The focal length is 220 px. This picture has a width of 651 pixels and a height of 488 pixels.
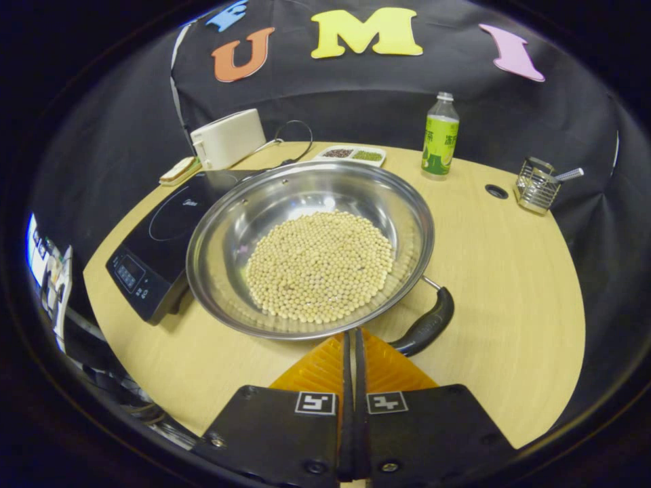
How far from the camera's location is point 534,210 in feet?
0.904

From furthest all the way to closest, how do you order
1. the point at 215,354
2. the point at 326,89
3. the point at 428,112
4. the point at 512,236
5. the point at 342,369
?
the point at 326,89 → the point at 428,112 → the point at 512,236 → the point at 215,354 → the point at 342,369

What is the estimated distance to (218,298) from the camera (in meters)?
0.204

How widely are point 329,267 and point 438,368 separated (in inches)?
7.02

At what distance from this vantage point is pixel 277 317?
0.215 metres

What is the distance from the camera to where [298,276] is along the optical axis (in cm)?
25.3

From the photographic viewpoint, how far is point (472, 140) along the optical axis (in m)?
0.479

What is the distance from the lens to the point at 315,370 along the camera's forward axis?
0.095m

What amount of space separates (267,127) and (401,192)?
713 mm

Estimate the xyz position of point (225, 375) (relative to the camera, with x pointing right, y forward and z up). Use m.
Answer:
(-0.122, 0.189, -0.169)

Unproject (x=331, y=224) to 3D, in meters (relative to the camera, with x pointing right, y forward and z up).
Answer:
(0.009, 0.301, 0.030)

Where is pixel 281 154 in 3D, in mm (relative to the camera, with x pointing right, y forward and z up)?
(-132, 575, 291)

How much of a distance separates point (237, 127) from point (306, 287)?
22.06 inches

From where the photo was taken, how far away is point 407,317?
0.696 ft

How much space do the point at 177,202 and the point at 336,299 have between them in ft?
1.307

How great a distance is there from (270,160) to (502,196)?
0.582 meters

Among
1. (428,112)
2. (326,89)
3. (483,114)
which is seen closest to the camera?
(428,112)

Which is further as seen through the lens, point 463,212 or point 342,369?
point 463,212

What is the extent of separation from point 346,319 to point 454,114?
0.424 meters

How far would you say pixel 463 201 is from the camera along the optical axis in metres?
0.333

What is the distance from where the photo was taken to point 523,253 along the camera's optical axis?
0.229m

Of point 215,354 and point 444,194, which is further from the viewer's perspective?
point 444,194

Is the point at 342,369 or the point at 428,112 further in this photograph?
the point at 428,112
